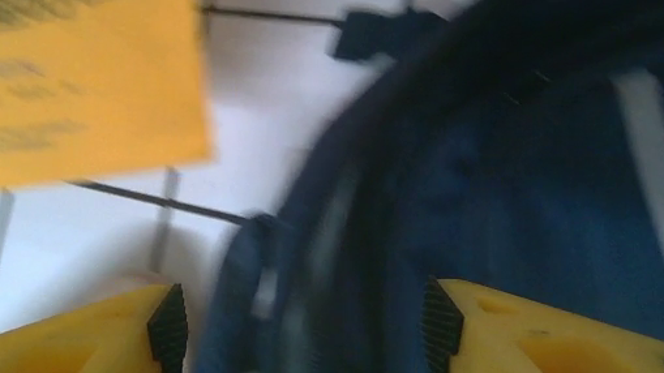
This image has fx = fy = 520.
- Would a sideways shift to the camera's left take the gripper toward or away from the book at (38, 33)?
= toward
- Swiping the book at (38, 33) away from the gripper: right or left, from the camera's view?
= left
